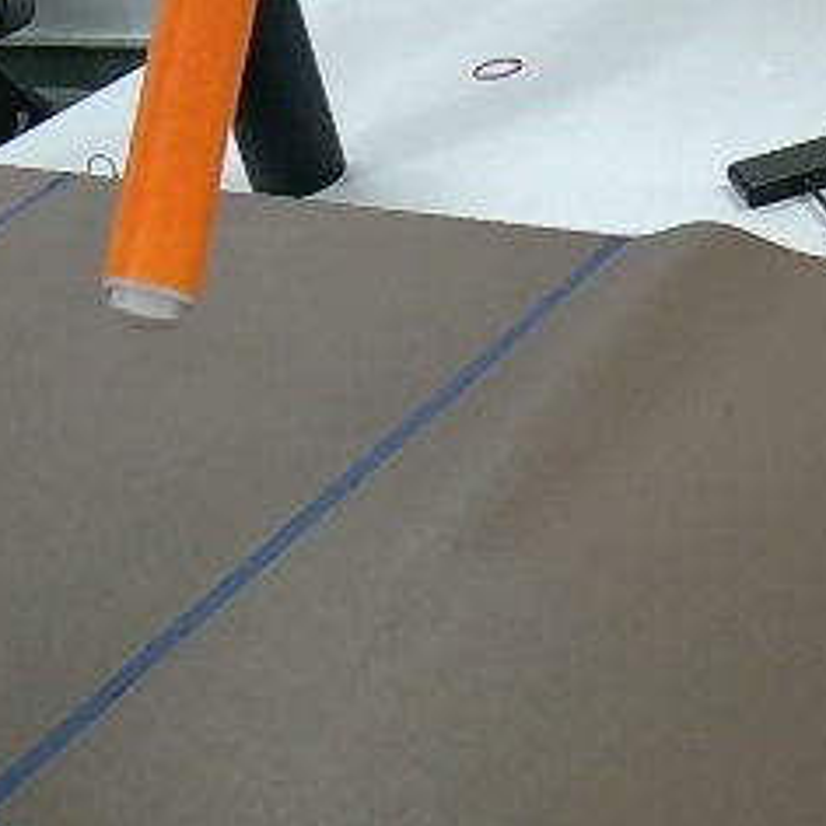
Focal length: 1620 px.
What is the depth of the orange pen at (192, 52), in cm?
26.4
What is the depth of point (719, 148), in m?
1.06
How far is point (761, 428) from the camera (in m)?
0.59
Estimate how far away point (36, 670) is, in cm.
57.4
